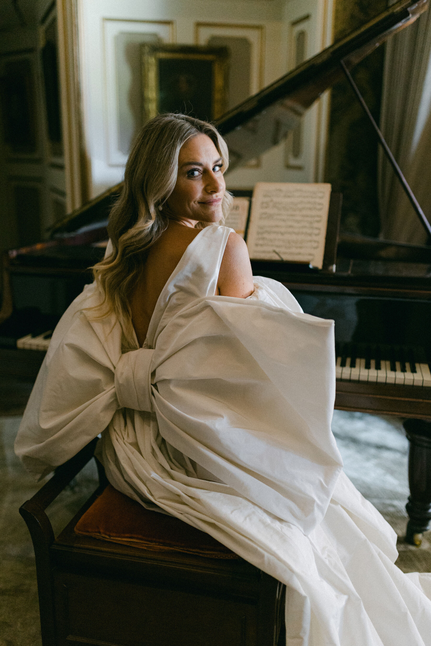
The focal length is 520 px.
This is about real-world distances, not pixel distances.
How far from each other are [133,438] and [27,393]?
1.82 m

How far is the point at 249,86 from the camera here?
4.50m

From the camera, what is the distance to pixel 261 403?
1219 millimetres

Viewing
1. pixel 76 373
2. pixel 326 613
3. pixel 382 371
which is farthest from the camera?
pixel 382 371

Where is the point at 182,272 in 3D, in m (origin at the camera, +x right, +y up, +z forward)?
(-0.08, 0.12, 1.25)

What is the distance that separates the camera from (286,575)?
107cm

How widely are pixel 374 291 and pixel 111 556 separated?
119cm

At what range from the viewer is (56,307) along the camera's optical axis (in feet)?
7.17

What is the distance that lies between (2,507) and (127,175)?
1607mm

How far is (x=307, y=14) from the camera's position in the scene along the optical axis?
13.4ft

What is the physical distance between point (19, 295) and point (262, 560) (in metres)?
1.58

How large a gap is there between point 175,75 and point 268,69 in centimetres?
80

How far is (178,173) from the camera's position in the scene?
4.68 ft

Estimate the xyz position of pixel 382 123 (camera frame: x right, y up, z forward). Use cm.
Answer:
(122, 145, 377)

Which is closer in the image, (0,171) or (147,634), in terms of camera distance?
(147,634)

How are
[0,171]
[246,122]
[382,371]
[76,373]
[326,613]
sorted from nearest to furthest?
1. [326,613]
2. [76,373]
3. [382,371]
4. [246,122]
5. [0,171]

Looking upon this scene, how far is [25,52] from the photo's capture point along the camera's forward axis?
458cm

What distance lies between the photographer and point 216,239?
49.8 inches

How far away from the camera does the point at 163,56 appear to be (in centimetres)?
438

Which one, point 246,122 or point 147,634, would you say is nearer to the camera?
point 147,634

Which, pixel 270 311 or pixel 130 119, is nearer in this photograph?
pixel 270 311

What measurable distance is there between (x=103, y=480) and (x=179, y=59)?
3755 mm

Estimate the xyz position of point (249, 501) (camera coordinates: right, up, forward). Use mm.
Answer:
(79, -415, 1201)
